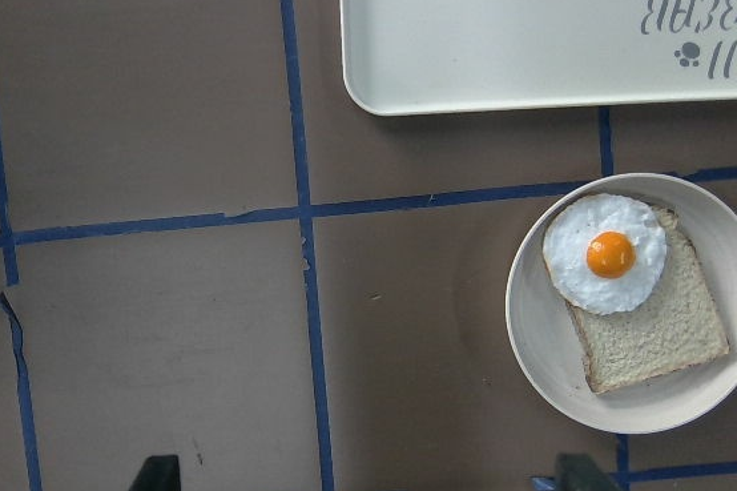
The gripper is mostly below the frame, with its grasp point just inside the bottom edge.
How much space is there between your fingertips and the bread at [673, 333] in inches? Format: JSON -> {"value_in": 16.0}
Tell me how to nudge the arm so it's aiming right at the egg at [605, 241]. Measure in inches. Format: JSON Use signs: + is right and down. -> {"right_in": 7.8, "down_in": -1.2}
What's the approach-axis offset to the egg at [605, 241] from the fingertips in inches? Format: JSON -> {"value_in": 11.8}
